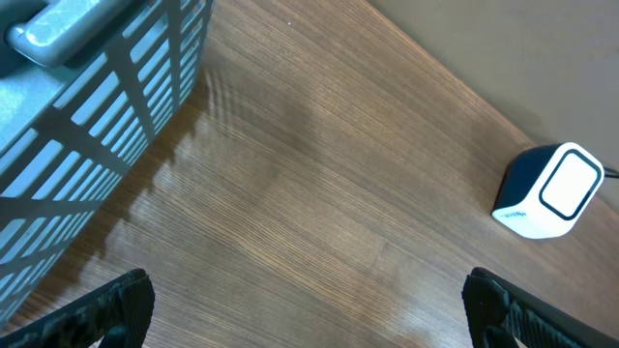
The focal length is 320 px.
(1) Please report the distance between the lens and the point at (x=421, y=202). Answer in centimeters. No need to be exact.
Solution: 43 cm
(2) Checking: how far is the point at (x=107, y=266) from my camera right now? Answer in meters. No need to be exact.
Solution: 0.30 m
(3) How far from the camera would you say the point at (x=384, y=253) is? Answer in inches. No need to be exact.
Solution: 16 in
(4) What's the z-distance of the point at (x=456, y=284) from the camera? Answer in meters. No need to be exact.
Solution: 0.43 m
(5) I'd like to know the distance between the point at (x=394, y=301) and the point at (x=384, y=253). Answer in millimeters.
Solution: 60 mm
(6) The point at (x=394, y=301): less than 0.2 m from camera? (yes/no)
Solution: no
